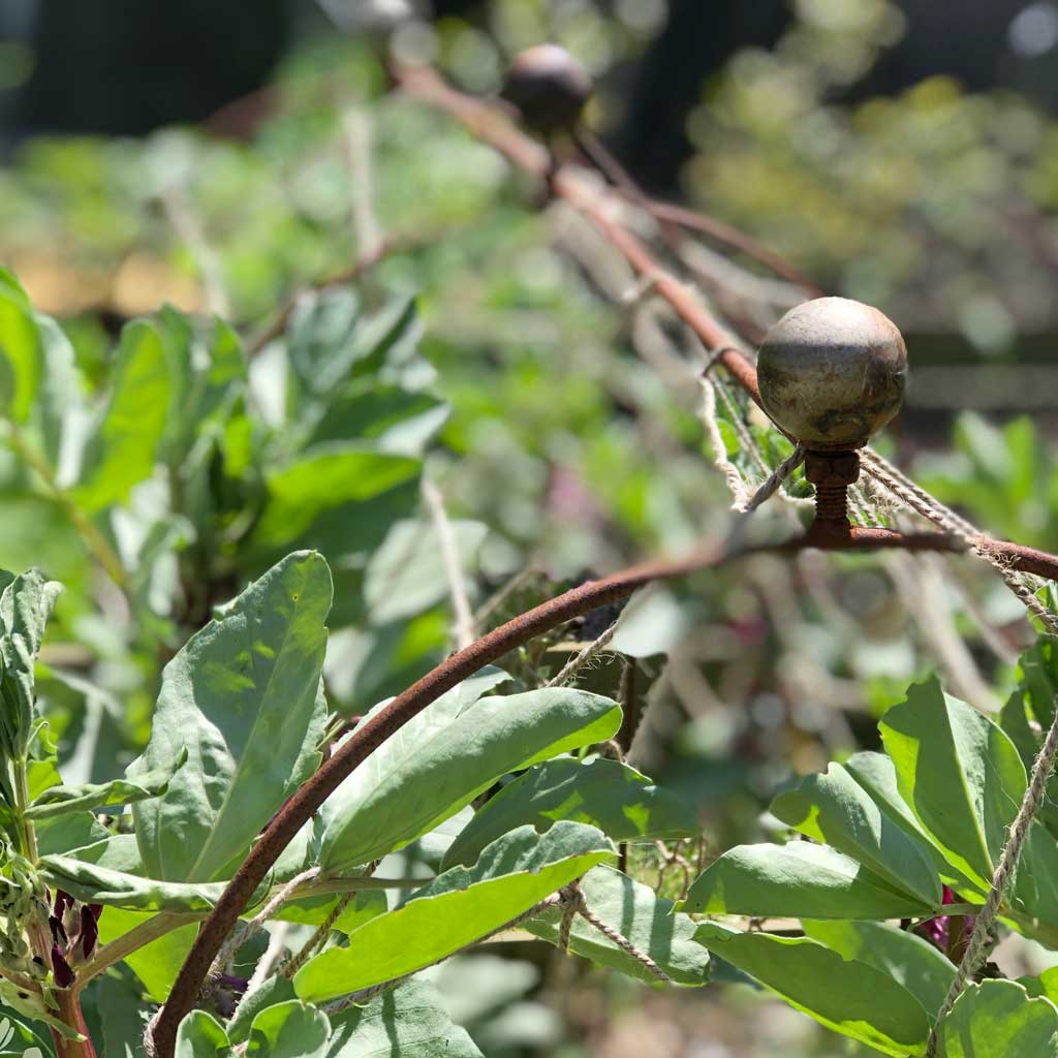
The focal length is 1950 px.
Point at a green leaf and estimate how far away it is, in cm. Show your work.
Pixel: (238, 722)
Edge pixels: (172, 878), (308, 555)
Size in the image = √((308 - 172)² + (878 - 555)²) = 350 px
Actual size ≈ 8.3 cm
Distance from the camera = focal length · actual size / size in the image = 1950 · 8.3 / 350 = 46.2 cm
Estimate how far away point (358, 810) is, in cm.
45.9
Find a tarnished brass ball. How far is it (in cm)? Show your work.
Pixel: (832, 372)
Edge pixels: (801, 442), (863, 304)
Size in the image = √((863 - 801)² + (442 - 304)²) = 151 px
Actual size ≈ 3.5 cm
Distance from the camera = focal length · actual size / size in the image = 1950 · 3.5 / 151 = 45.2 cm
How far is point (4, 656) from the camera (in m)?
0.43
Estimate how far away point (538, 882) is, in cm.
42.7
